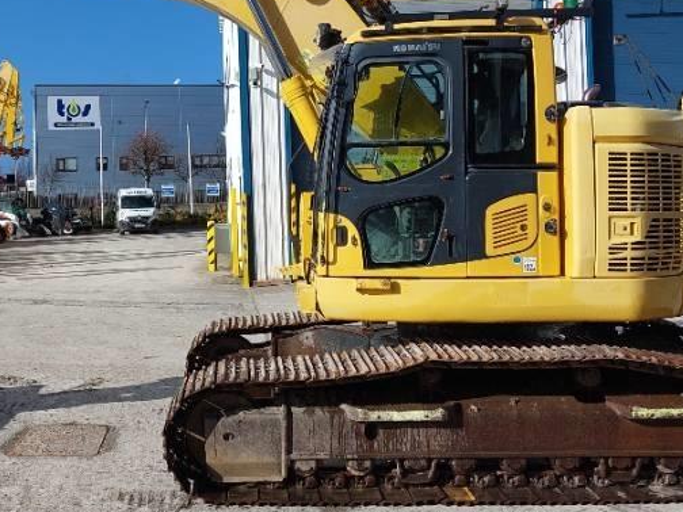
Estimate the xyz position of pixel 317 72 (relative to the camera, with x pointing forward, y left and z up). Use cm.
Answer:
(672, 16, 126)

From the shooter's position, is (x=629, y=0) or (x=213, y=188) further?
(x=213, y=188)

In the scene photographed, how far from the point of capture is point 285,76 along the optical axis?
692 centimetres

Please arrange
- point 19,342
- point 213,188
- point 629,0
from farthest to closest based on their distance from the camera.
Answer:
1. point 213,188
2. point 629,0
3. point 19,342

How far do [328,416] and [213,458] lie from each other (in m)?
0.70

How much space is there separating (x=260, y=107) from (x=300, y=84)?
1077 cm

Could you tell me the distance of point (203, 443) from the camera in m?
5.74

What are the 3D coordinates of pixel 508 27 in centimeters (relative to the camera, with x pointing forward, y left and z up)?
(589, -100, 136)

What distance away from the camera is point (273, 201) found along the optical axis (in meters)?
17.4

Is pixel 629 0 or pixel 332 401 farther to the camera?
pixel 629 0

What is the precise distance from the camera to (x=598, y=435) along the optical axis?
5.86 metres

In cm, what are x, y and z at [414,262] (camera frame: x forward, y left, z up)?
(585, -42, -3)

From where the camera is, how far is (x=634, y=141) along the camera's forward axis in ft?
19.3

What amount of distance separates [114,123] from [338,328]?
62824mm

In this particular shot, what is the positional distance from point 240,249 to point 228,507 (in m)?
12.4

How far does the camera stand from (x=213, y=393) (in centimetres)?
570

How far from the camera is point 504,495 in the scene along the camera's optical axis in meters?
5.83

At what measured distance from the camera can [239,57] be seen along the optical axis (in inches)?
683

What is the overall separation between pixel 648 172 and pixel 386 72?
164 centimetres

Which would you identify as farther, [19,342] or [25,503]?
[19,342]

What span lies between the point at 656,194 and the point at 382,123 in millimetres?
1651

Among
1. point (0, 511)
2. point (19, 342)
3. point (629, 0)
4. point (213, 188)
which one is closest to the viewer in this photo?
point (0, 511)

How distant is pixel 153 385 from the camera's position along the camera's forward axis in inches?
357
